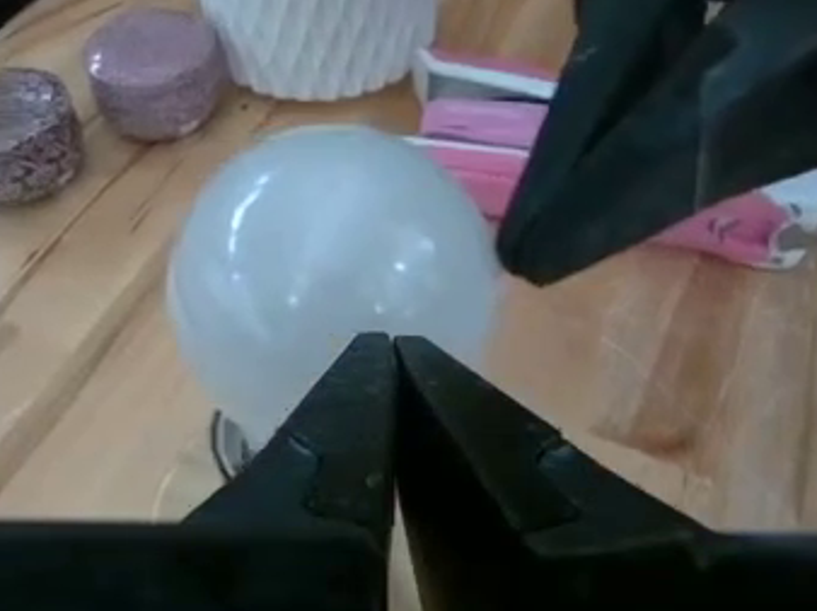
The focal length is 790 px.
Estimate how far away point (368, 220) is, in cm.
13.2
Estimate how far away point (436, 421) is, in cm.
7.8
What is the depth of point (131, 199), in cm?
35.1
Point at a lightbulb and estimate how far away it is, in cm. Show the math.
Position in the image: (332, 249)
Opposite edges: (174, 323), (479, 215)
Size in pixels = sqrt((479 - 174)^2 + (323 - 215)^2) = 324 px
True size: about 5.7 cm
Distance from the camera = focal length * true size / size in pixels = 790 * 5.7 / 324 = 13.9 cm
